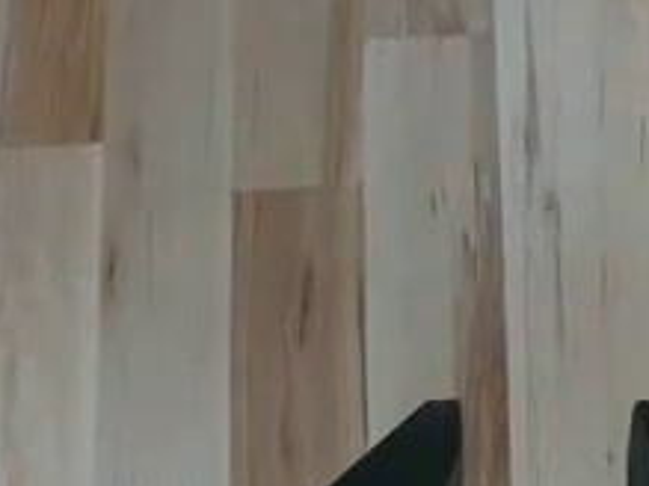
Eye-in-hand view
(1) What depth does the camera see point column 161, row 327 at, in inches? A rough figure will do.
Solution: 13 inches
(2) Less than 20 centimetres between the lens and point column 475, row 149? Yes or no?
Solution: no
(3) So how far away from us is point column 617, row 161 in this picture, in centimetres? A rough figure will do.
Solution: 30 centimetres
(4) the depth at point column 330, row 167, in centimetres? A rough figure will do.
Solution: 32 centimetres
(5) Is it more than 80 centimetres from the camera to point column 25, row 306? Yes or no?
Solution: no
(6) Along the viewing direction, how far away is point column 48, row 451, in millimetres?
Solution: 321 millimetres
